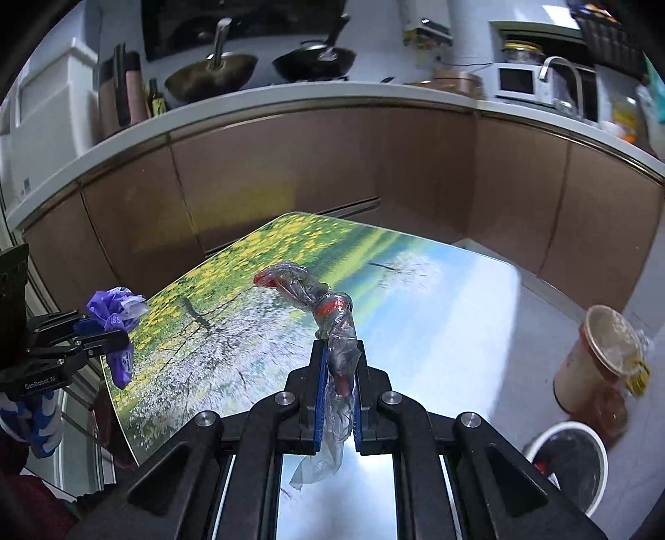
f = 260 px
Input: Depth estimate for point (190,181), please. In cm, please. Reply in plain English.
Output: The distance from the camera to point (190,181) is 50.8 cm.
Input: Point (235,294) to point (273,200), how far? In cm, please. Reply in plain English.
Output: Measured in 3D, the distance from point (235,294) to point (273,200) is 33.5 cm.
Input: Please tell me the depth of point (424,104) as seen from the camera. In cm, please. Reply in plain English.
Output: Relative to the camera, point (424,104) sits at a depth of 70.8 cm.
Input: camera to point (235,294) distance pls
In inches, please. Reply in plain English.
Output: The estimated depth of point (235,294) from the camera is 16.5 in.
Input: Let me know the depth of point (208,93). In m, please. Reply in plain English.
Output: Along the camera's viewing axis, point (208,93) is 0.588 m out.
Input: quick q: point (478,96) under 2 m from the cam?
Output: yes
